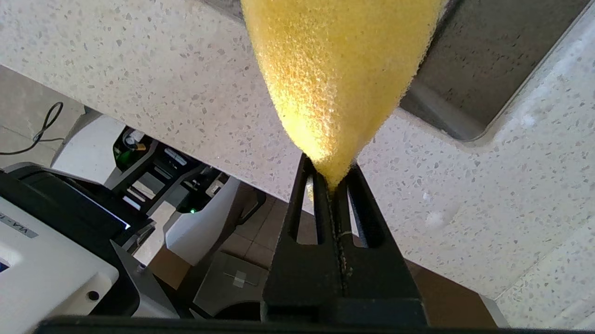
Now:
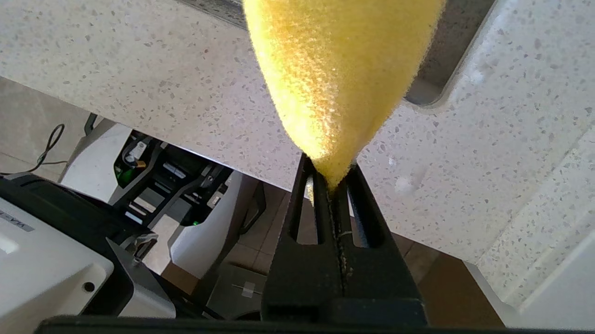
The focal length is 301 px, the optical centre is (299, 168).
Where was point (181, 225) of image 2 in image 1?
[178, 211]
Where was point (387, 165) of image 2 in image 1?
[421, 199]
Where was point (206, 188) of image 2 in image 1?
[206, 175]
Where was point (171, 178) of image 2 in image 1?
[171, 163]
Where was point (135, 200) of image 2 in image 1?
[133, 184]
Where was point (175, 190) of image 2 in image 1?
[176, 178]
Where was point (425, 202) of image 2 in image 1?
[453, 238]
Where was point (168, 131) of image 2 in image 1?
[196, 145]
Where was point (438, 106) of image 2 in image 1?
[482, 146]
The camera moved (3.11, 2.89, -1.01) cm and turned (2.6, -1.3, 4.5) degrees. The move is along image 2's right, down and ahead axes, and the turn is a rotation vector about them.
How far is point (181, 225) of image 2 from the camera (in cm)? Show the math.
In image 1: (178, 211)
Lens distortion: small
Corrected for the turn = (178, 211) rotated by (-2.6, 1.3, -4.5) degrees = (189, 234)
Shift in y = 234 - 225 = 9 px, too small to triangulate
Depth ≈ 105.6 cm
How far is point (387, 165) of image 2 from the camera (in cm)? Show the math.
In image 1: (421, 199)
Lens distortion: small
Corrected for the turn = (421, 199) rotated by (-2.6, 1.3, -4.5) degrees = (432, 203)
Shift in x = 432 - 387 = 45 px
Pixels from centre = 432 - 299 = 133 px
Depth = (focal length · move right - pixels from centre · move ahead) / shift = (301 · 3.11 - 133 · (-1.01)) / 45 = (936.11 - (-134.33)) / 45 = 1070.44 / 45 = 23.8 cm
